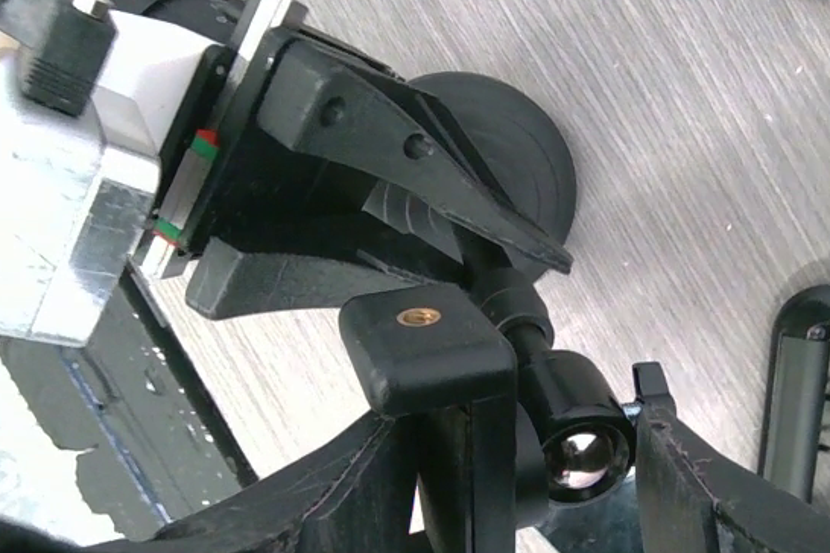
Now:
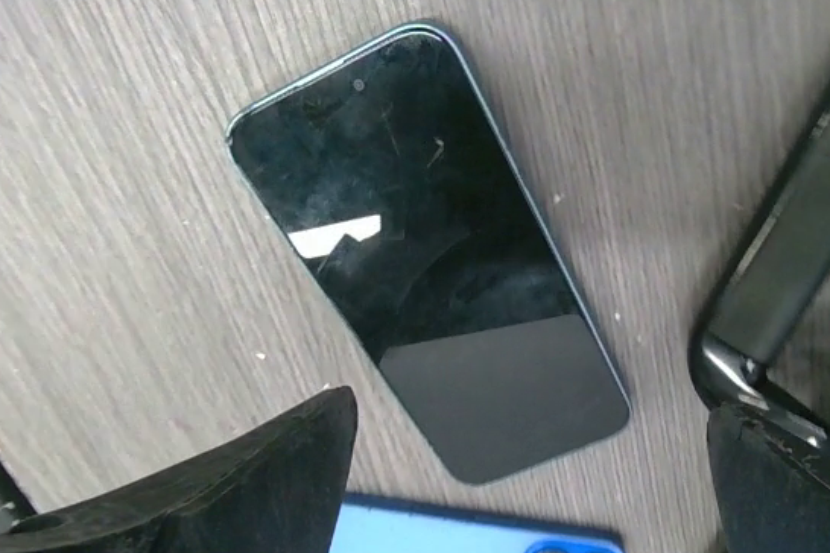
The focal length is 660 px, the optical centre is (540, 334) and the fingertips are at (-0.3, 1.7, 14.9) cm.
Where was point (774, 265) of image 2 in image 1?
[781, 457]
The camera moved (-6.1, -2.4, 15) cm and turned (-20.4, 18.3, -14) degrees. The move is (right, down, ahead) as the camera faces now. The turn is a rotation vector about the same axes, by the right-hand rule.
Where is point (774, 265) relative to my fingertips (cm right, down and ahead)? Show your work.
Same point in image 1: (781, 457)
Lens distortion: small
Corrected for the turn = (781, 457) rotated by (20.4, -18.3, 14) degrees = (553, 246)
Parallax in x = 553 - 774 = -221 px
Pixels from centre = 553 - 540 = 13 px
Depth = (focal length × move right - pixels from centre × move ahead) / parallax = (660 × (-6.1) - 13 × 15) / (-221) = (-4026 - 195) / (-221) = -4221 / (-221) = 19.1 cm
Right of the camera = (x - centre x) × depth / focal length = (774 - 540) × 19.1 / 660 = 6.8 cm
Down from the camera = (y - centre y) × depth / focal length = (265 - 334) × 19.1 / 660 = -2.0 cm
Offset = (right, down, depth) - fingertips = (6.8, -2.0, 19.1) - (-0.3, 1.7, 14.9) = (7.1, -3.7, 4.2) cm
Is that point where the fingertips would close? no
